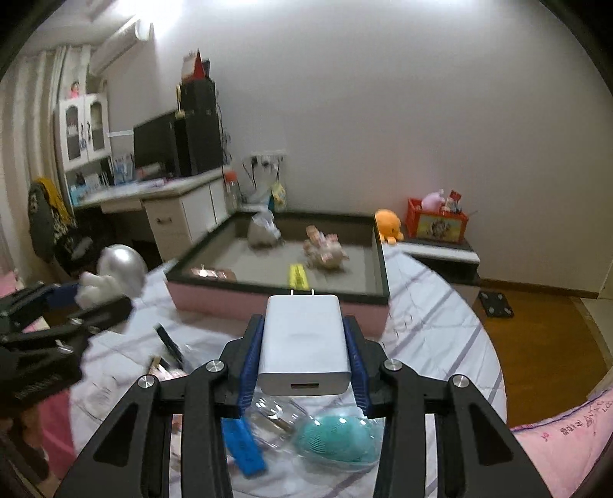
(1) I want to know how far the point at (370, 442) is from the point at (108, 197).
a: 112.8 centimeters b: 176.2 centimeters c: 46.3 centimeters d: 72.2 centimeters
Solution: b
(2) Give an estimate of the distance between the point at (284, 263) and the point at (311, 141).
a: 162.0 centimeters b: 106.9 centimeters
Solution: b
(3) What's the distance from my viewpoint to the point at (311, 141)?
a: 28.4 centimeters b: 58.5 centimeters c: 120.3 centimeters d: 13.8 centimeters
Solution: c
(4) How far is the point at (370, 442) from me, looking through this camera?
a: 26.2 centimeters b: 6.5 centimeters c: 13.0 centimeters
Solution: c
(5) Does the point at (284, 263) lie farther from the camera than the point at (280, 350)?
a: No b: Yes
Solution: b
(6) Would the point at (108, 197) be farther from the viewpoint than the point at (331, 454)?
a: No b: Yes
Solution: b
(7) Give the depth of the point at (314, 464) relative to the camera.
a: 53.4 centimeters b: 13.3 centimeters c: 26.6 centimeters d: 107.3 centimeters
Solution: b
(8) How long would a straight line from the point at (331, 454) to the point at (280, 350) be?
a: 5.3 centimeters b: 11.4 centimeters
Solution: b
